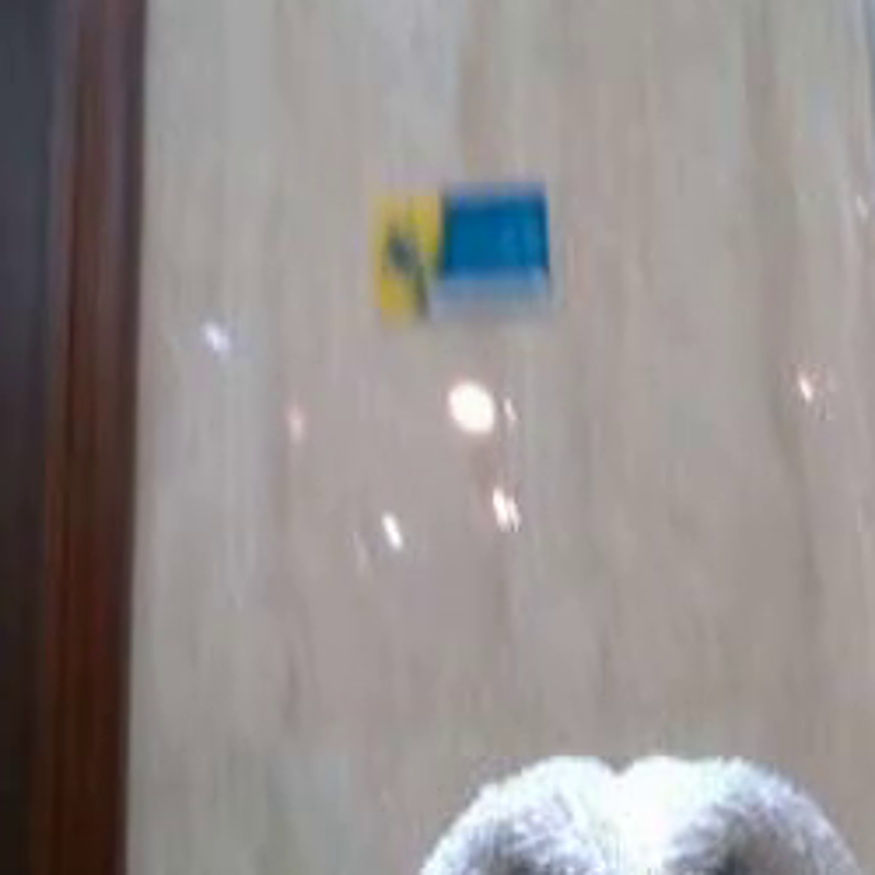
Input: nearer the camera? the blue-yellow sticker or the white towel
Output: white towel
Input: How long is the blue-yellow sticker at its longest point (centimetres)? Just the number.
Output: 11.6
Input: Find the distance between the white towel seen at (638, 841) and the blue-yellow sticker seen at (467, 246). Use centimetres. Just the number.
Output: 62.3
